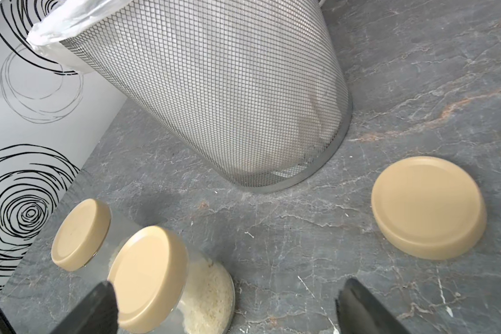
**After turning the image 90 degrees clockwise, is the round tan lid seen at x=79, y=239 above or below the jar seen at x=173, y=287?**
above

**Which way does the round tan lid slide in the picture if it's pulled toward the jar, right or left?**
right

